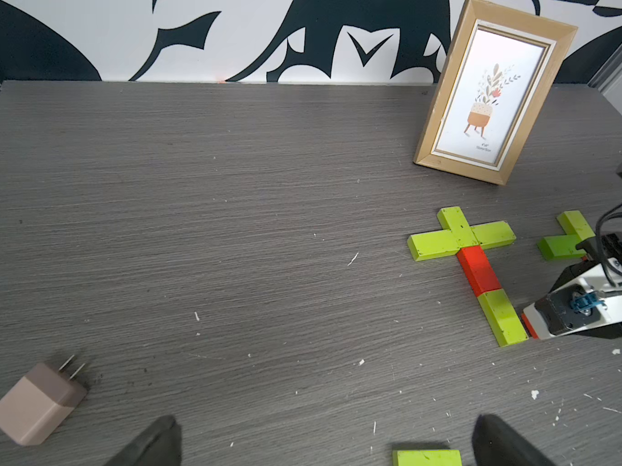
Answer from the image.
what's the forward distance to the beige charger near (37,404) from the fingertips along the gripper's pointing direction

Something like 10.6 centimeters.

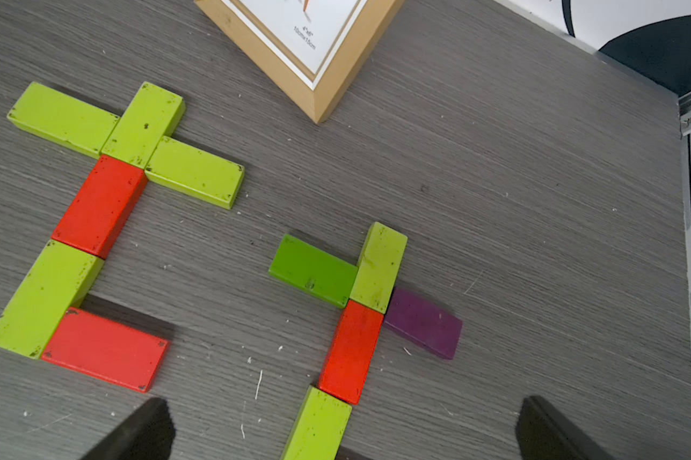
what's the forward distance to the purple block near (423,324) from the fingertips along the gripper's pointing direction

Something like 14.0 centimeters.

